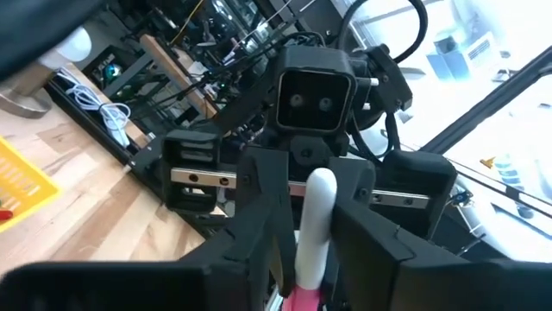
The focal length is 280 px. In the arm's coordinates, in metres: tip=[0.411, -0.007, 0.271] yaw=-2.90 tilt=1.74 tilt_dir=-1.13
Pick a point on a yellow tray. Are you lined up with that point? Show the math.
Yellow tray: pixel (29, 190)
Where the gripper would land if lowered vertically: below the picture
Gap right in the picture ≈ -0.165 m
Gap up in the picture ≈ 0.188 m
Picture right, in the arm's axes = (cos(yaw), sin(yaw)) = (cos(-2.90), sin(-2.90)) = (-0.971, -0.239)
Picture up, in the arm's axes = (-sin(yaw), cos(yaw)) = (0.239, -0.971)
Move = gap right × picture right + gap up × picture up = -0.165 × (-0.971, -0.239) + 0.188 × (0.239, -0.971) = (0.205, -0.143) m
Goal = tip + move = (0.411, -0.007) + (0.205, -0.143) = (0.616, -0.150) m
Length of the move = √(0.205² + (-0.143)²) = 0.250 m
Lined up (within 0.02 m)? 0.250 ≥ 0.02, so no
